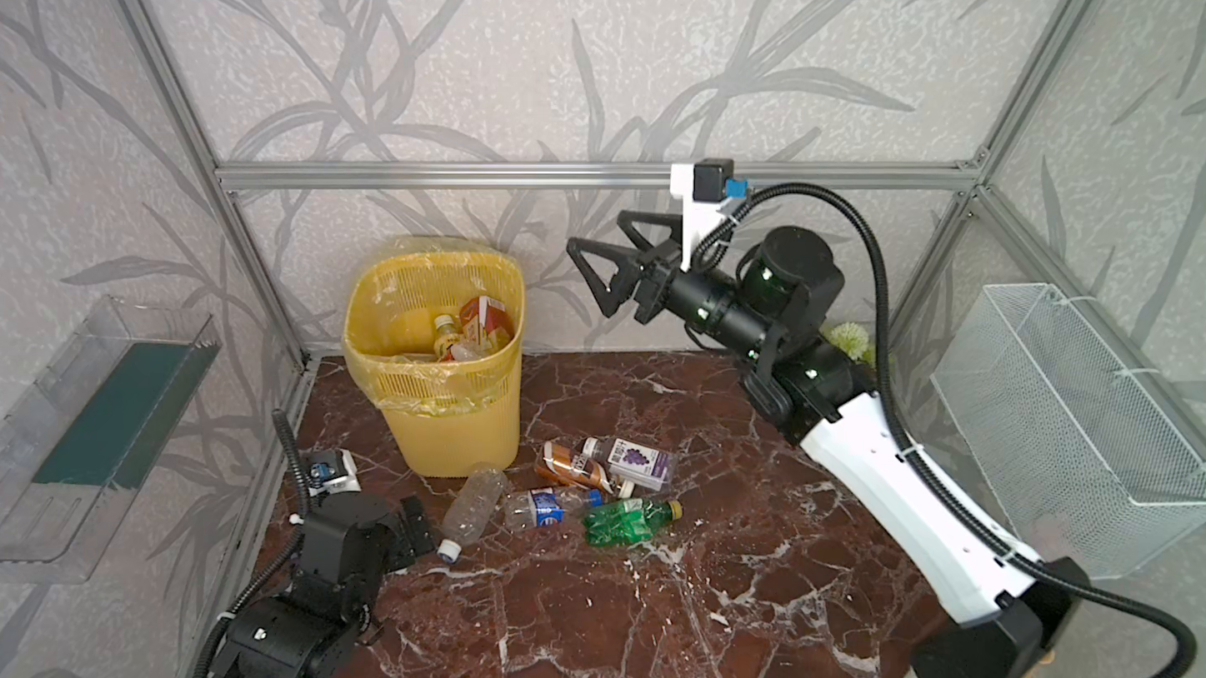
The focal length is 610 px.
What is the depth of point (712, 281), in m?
0.554
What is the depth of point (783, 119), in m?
0.916
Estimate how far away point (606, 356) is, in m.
1.231
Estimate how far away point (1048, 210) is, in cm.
85.7
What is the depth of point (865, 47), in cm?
84.5
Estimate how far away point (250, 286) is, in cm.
109.2
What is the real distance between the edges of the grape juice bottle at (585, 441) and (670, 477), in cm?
15.3
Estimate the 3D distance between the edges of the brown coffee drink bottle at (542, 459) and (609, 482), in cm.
11.5
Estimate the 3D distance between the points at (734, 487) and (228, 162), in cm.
96.5
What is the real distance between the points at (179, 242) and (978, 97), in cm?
118.7
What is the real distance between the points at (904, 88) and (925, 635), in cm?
78.6
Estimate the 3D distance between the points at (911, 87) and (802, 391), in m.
0.657
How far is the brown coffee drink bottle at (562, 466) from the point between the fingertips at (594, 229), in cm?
47.9
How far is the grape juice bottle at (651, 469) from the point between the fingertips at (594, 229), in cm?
50.7
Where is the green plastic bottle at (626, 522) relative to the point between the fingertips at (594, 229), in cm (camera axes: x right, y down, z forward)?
6.7, 35.6, 35.9
